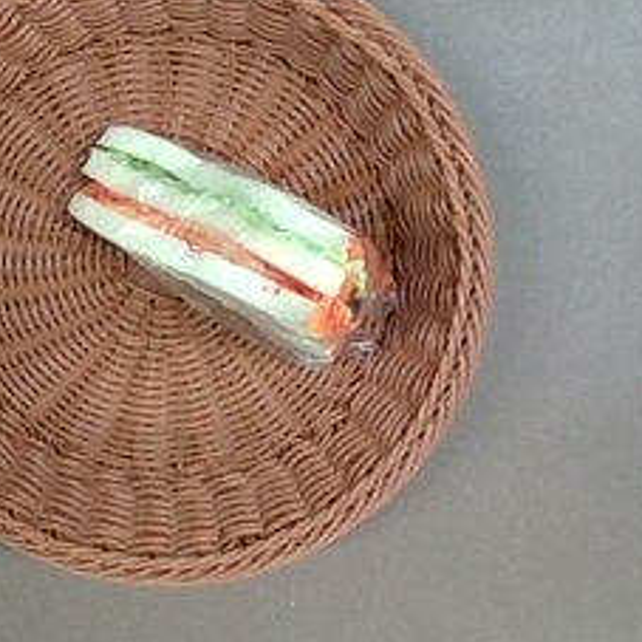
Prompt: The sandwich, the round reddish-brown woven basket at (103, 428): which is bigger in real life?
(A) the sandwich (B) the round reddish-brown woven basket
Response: (B) the round reddish-brown woven basket

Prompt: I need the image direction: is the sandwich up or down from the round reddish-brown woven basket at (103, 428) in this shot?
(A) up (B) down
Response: (A) up

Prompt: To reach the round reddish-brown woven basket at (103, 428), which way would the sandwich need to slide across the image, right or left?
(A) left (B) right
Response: (A) left

